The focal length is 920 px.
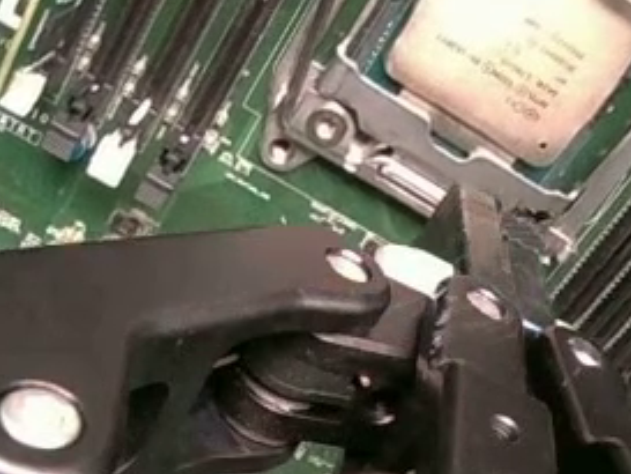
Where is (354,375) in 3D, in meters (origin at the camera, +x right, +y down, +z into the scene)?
(0.005, 0.017, 0.112)

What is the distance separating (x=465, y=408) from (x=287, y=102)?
11.4 centimetres

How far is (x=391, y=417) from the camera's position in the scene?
0.11 m

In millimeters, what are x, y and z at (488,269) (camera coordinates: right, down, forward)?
(26, 5, 137)

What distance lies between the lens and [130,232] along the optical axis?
0.21 meters

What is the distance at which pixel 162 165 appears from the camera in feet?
0.63

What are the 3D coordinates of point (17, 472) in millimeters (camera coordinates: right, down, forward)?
(-21, 17, 66)

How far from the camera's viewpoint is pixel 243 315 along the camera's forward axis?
0.10 metres

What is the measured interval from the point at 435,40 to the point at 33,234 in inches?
4.06

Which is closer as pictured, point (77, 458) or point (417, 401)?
point (77, 458)

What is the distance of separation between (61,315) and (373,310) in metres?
0.04

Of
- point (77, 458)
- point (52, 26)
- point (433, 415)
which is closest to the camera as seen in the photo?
point (77, 458)

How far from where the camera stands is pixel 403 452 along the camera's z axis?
0.10 metres

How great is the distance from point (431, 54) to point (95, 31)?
0.220 ft

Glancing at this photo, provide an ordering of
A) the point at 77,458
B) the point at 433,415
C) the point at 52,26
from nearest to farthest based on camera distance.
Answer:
the point at 77,458
the point at 433,415
the point at 52,26

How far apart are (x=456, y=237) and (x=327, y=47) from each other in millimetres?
62

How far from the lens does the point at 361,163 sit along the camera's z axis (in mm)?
197

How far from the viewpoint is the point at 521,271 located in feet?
0.47

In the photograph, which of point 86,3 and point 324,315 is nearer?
point 324,315

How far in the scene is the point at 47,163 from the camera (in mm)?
210

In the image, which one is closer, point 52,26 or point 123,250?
point 123,250

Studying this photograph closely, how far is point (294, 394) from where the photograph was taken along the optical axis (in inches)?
4.30

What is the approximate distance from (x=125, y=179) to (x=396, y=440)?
12.1 centimetres
